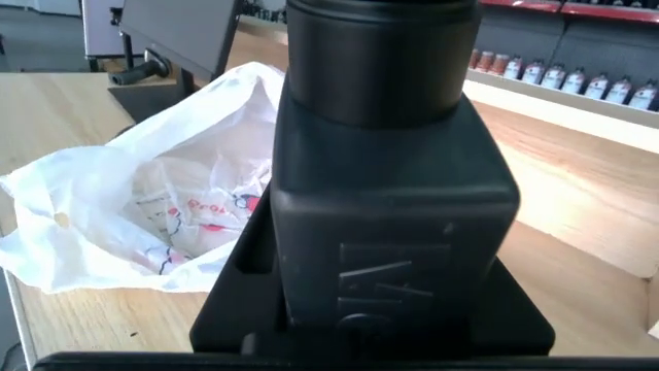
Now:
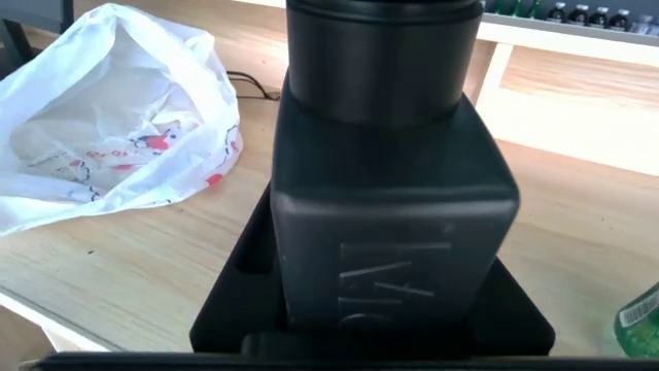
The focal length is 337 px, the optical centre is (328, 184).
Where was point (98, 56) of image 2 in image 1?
[233, 107]
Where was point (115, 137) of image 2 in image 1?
[222, 189]
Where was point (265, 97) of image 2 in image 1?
hidden
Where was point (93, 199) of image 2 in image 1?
[163, 267]
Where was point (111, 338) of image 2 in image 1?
out of view
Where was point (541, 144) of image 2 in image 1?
out of view
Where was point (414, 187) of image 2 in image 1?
on the gripper
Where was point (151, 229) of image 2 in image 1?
hidden
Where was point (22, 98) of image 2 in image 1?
[156, 137]
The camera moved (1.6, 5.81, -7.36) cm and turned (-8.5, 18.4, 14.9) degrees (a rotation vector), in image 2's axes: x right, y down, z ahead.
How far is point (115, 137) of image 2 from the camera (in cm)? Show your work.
In image 1: (222, 189)
Lens distortion: small
Without the rotation = (222, 189) rotated by (8.5, -18.4, -14.9) degrees = (84, 183)
Disparity in y = 183 - 137 = 46 px
Pixels from centre = 183 - 184 = -1 px
Depth = (focal length * move down - pixels from centre * move ahead) / disparity = (337 * 5.81 - (-1) * (-7.36)) / 46 = (1957.97 - 7.36) / 46 = 1950.61 / 46 = 42.4 cm
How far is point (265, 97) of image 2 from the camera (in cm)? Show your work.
In image 1: hidden, so can't triangulate
Depth: about 59.2 cm
